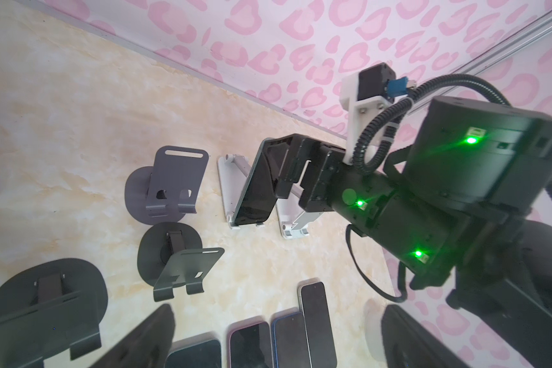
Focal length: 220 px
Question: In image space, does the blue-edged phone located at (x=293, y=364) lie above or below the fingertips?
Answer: below

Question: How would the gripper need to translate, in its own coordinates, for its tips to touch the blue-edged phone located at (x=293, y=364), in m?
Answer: 0.024 right, 0.308 down and 0.135 forward

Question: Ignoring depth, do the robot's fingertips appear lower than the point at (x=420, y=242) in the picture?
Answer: yes

